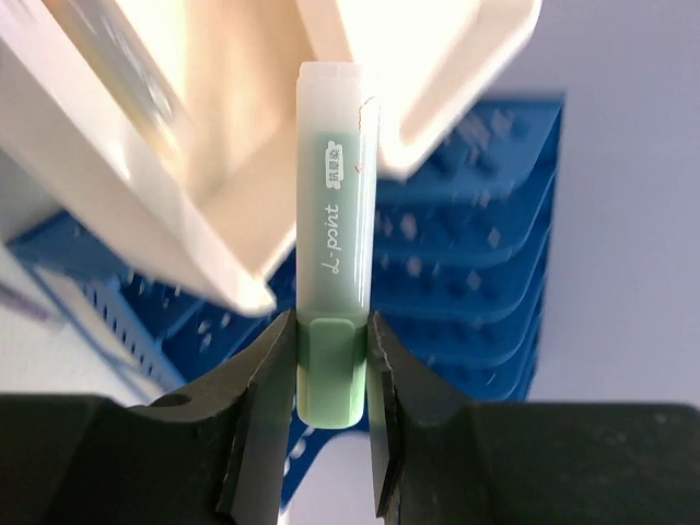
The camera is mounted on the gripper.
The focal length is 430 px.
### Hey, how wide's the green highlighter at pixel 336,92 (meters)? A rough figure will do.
0.02

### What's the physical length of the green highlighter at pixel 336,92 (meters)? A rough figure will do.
0.11

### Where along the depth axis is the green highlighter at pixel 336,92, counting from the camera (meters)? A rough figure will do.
0.11

